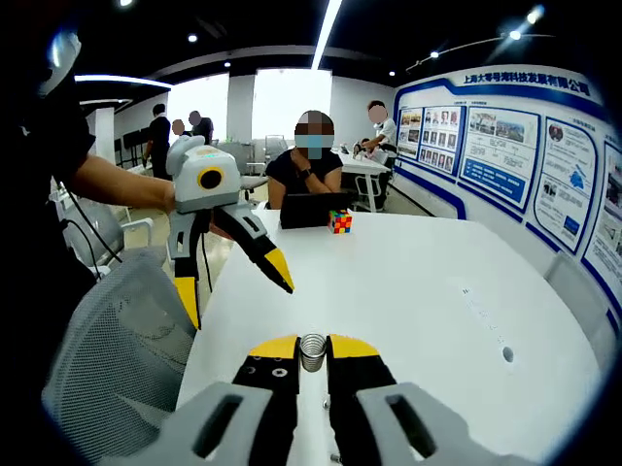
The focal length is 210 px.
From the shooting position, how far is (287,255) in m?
0.51

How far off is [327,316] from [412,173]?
3.82 metres

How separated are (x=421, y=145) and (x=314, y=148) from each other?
3.15 meters

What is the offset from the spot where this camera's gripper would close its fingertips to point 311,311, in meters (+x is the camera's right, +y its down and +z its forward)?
(-0.009, 0.068, 0.234)

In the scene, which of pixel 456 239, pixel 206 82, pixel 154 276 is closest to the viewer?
pixel 154 276

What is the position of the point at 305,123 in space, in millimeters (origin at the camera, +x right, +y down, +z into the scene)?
(-38, -506, 788)

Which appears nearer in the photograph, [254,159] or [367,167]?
[367,167]

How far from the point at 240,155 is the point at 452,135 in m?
3.09

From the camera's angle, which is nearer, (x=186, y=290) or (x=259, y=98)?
(x=186, y=290)

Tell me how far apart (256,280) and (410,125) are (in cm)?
418.0

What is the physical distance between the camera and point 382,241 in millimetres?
604

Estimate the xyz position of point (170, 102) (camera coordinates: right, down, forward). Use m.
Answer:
(-3.568, -3.427, 3.264)

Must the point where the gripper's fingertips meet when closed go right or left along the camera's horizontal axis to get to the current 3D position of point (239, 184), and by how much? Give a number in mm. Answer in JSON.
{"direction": "left", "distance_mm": 89}

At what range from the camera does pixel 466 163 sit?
6.623ft

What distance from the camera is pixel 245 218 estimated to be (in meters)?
0.23

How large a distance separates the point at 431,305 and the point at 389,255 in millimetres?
195

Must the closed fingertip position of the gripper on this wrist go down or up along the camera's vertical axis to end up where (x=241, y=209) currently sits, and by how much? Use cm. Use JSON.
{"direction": "up", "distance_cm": 9.9}

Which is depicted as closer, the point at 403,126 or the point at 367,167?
the point at 367,167

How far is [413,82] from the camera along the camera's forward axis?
278.6 centimetres

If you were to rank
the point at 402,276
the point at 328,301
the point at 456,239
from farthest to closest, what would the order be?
the point at 456,239 > the point at 402,276 > the point at 328,301

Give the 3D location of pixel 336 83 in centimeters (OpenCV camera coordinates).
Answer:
(49.3, -346.4, 356.2)

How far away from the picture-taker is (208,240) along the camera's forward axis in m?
2.02

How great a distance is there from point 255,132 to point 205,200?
4.65 metres

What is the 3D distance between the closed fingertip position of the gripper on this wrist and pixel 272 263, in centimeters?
9.8

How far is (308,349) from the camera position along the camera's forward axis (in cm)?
10.7

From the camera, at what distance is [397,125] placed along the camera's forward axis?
3.80m

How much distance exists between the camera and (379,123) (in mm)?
2415
